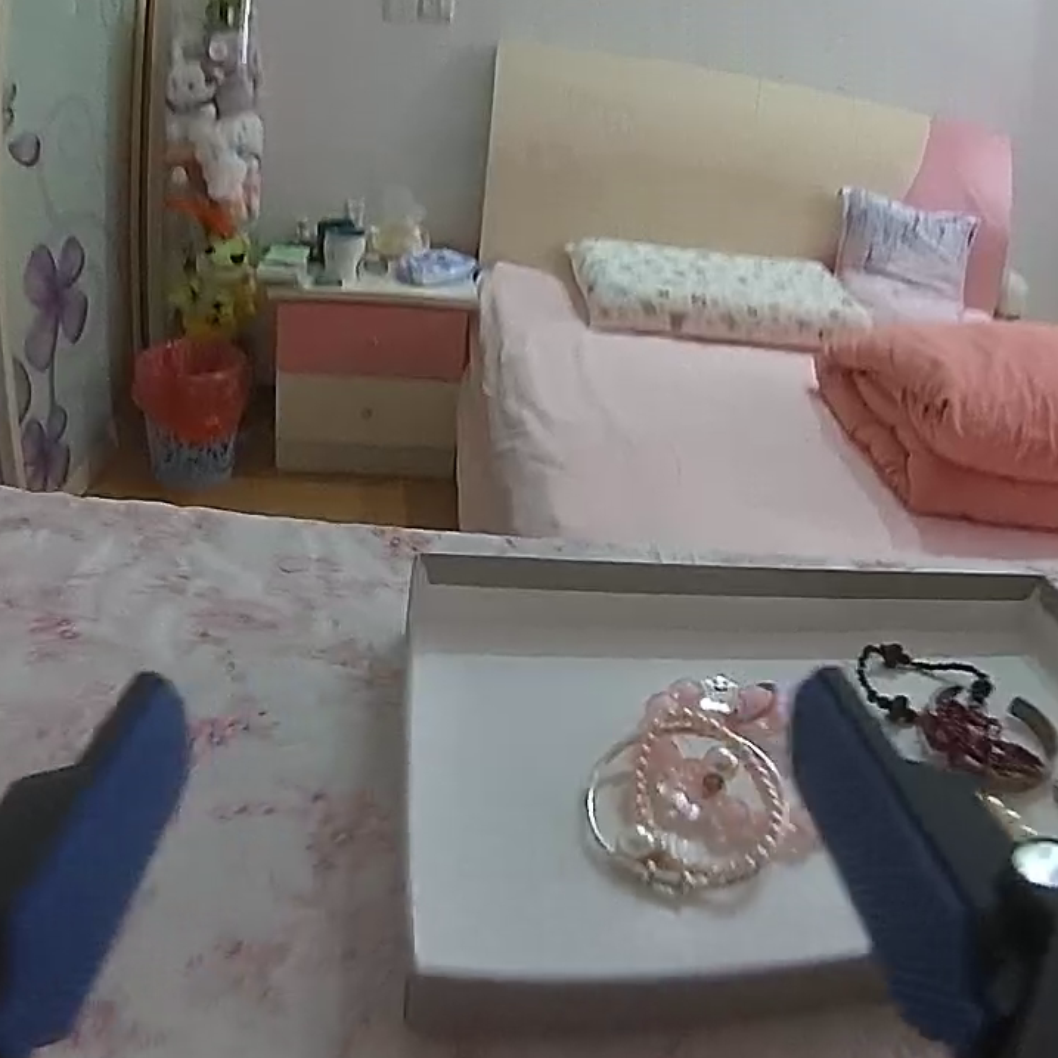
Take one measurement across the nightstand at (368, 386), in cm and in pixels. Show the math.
Real span ≈ 45.9 cm
Edge pixels: (364, 473), (373, 278)
Apparent span = sqrt((373 - 364)^2 + (473 - 278)^2) = 195 px
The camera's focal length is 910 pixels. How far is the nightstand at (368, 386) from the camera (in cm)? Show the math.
Distance = focal length * real span / apparent span = 910 * 45.9 / 195 = 214.2 cm
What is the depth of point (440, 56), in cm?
210.2
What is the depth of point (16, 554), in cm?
40.1
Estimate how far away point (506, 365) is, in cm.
167.4
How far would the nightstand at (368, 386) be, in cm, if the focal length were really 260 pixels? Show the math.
Distance = focal length * real span / apparent span = 260 * 45.9 / 195 = 61.2 cm
